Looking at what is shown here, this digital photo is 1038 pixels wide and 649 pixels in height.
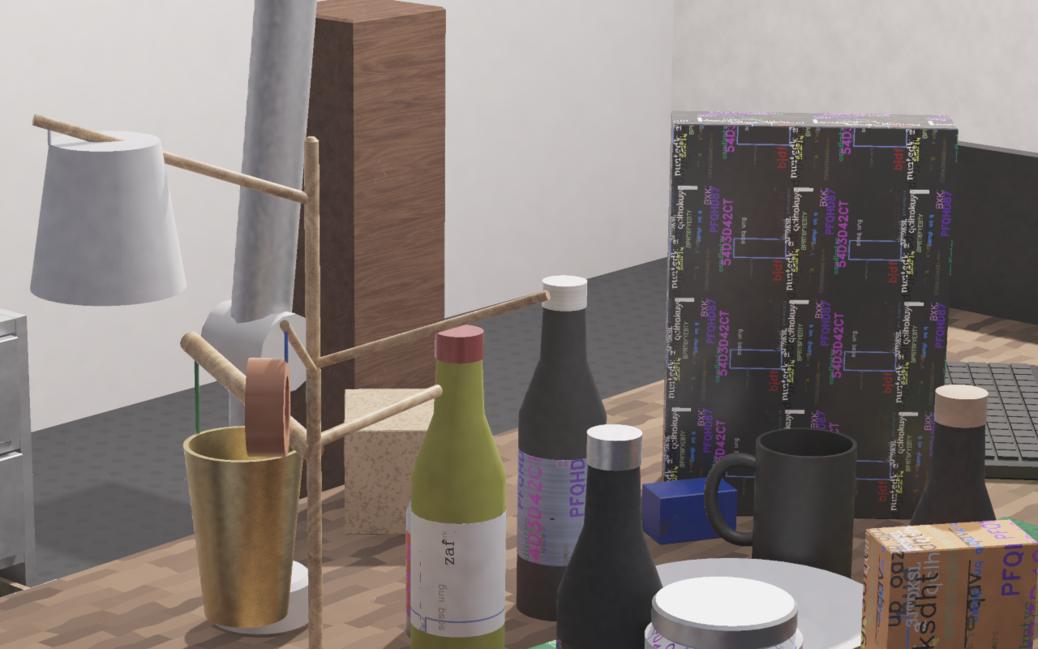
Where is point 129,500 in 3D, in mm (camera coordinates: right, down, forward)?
(-633, 286, 4350)

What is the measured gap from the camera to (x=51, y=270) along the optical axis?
1.42 meters

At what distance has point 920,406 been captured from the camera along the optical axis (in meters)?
2.01

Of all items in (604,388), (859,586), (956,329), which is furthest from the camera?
(604,388)

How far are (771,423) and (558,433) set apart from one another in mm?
285

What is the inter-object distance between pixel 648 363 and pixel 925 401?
318.4 centimetres

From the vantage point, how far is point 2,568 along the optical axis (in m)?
2.90

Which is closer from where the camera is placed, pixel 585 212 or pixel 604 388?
pixel 604 388

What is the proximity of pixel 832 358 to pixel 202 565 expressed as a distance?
1.938 ft

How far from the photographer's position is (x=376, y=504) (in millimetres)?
1982

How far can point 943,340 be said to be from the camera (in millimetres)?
1998

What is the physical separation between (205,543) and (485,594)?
188mm

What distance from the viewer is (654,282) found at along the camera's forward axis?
5825mm

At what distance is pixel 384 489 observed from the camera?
197.9 centimetres

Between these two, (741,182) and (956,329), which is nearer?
(741,182)

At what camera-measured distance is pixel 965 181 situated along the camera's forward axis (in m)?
2.63

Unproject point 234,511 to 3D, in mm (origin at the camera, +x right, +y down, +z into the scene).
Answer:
(-168, 111, 1585)
